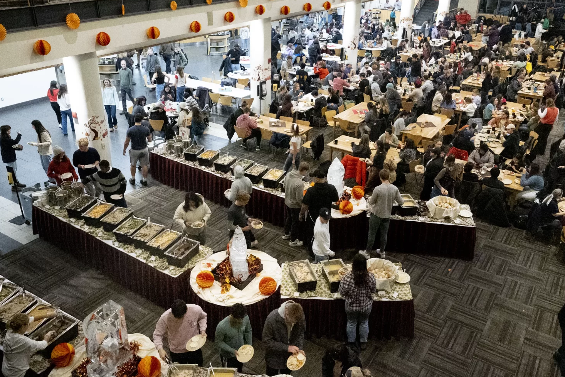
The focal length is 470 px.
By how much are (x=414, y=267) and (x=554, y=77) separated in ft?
32.0

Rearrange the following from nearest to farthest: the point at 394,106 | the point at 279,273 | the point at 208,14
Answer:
1. the point at 279,273
2. the point at 208,14
3. the point at 394,106

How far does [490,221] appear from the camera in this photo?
8.11 m

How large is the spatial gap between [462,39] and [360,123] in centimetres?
1107

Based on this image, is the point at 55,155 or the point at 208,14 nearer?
the point at 55,155

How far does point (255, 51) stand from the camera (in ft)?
40.4

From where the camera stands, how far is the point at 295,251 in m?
7.28

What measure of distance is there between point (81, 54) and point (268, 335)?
5765 millimetres

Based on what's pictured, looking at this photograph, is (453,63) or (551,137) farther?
(453,63)

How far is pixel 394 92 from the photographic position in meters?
11.7

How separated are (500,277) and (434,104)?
18.2 feet

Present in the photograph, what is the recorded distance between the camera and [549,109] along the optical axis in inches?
383

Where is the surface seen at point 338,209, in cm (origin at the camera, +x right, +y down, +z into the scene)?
(83, 31, 705)

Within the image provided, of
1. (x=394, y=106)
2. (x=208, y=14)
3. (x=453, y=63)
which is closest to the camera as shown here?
(x=208, y=14)

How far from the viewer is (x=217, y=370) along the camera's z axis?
4.21m

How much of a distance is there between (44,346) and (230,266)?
1.96 metres

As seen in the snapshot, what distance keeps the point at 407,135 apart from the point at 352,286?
5777 millimetres

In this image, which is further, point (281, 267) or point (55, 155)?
point (55, 155)

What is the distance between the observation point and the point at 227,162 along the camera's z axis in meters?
8.23

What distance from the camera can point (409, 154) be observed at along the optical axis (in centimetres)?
881

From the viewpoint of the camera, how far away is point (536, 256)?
7310 mm

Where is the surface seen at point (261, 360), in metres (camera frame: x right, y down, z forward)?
(-0.24, 1.94, 5.44)

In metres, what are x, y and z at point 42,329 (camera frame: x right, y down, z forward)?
(-2.29, 1.35, 4.62)
